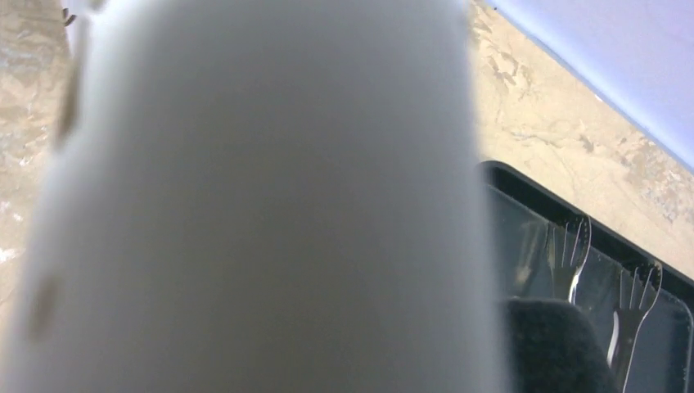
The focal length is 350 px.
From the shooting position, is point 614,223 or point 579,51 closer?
point 614,223

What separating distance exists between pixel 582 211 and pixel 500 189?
0.082 m

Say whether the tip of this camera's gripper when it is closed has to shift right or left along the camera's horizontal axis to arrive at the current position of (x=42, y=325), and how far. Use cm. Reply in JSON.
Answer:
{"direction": "left", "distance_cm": 19.3}

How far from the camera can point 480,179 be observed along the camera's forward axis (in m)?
0.341

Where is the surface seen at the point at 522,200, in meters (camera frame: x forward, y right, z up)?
(0.348, 0.167, 0.001)

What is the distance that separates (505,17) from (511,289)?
0.997 feet

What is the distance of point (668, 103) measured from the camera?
0.414 metres

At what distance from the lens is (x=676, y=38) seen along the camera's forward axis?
0.354 meters

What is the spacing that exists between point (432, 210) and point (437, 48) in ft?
0.554

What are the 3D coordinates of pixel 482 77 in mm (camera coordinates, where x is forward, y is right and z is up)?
(370, 136, 130)

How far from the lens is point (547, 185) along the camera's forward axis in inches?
14.45

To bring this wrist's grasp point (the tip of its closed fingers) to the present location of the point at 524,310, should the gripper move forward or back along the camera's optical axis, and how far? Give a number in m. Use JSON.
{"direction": "back", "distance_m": 0.115}

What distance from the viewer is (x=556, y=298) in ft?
1.113

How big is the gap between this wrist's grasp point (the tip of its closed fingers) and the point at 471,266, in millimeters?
204

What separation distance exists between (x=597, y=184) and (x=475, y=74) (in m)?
0.183

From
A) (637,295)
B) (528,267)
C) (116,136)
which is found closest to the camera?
(116,136)

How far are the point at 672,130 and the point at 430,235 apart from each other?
14.74 inches

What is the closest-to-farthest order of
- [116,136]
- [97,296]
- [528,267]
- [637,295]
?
[97,296]
[116,136]
[528,267]
[637,295]

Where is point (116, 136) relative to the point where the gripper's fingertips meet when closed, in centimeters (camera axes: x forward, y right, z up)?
(9.9, -16.7, 6.2)

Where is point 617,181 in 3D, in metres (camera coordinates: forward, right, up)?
(0.399, 0.302, 0.023)

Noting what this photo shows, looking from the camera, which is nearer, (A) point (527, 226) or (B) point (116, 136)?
(B) point (116, 136)

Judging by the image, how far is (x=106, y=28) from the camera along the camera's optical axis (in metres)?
0.264

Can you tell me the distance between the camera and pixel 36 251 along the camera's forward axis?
0.227 meters

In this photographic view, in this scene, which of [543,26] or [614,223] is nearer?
[614,223]

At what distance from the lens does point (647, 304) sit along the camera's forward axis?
1.194ft

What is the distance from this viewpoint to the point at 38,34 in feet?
0.832

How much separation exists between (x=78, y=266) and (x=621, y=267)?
0.488m
